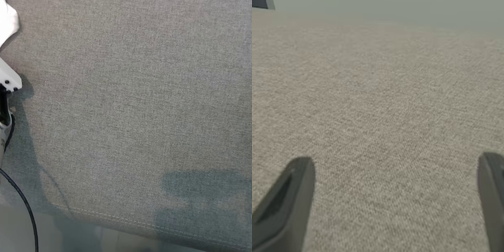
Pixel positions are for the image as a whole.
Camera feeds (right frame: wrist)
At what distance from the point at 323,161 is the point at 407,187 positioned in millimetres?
39

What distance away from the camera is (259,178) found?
0.16 meters

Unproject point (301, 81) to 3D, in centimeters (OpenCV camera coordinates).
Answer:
(-4.4, -2.6, 23.9)

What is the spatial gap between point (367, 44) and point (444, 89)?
96mm

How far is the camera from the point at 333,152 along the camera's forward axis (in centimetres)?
17.2

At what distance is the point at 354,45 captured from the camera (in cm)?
28.9

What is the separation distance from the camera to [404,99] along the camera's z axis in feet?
0.68

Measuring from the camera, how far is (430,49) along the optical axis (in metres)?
0.28

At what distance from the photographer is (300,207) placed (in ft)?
0.29

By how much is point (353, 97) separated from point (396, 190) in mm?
80

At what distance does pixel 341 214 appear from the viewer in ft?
0.46

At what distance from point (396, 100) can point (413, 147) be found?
4.4 centimetres

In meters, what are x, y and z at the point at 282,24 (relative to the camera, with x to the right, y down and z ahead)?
(-0.084, -0.090, 0.366)

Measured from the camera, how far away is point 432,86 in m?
0.22

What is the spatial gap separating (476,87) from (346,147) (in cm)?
8.0

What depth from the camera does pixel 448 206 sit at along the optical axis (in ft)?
0.45

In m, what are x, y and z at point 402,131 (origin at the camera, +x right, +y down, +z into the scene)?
(0.011, 0.002, 0.181)
